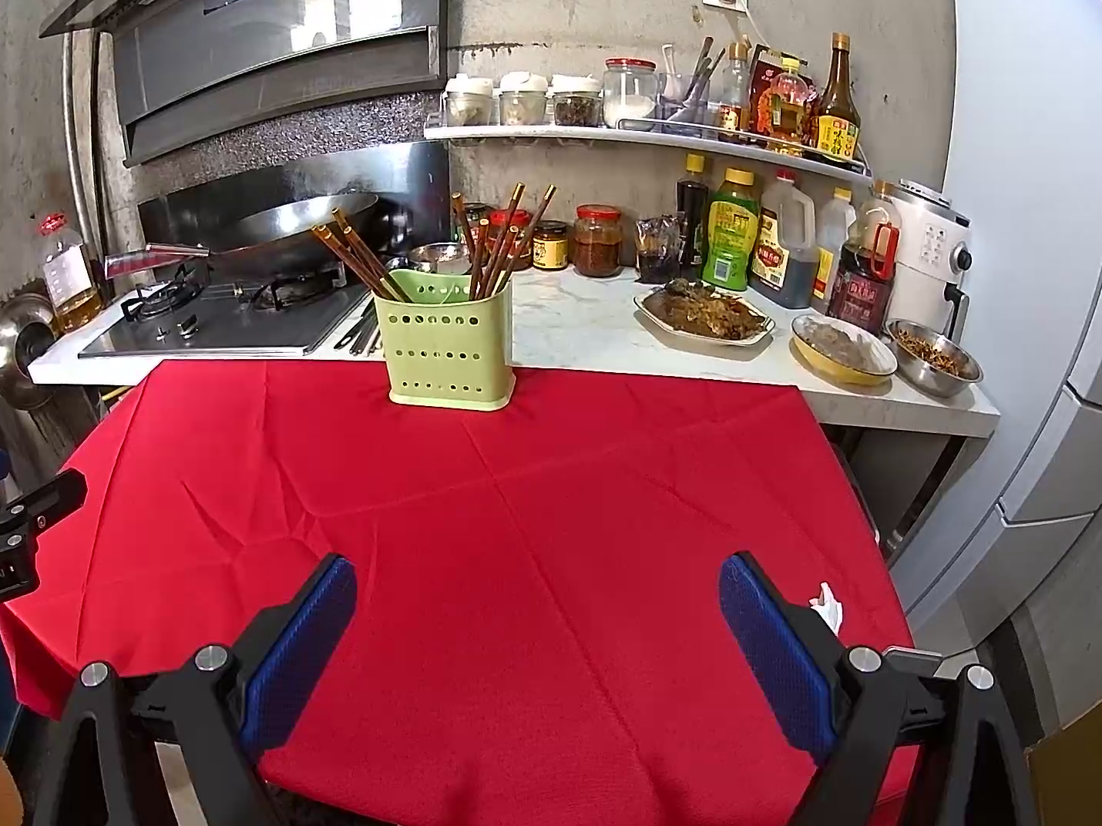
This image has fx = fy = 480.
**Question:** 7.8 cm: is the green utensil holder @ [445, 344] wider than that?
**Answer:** yes

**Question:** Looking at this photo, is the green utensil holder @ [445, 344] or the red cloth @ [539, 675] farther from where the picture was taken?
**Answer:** green utensil holder

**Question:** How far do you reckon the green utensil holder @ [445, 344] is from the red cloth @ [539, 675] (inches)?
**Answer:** 13

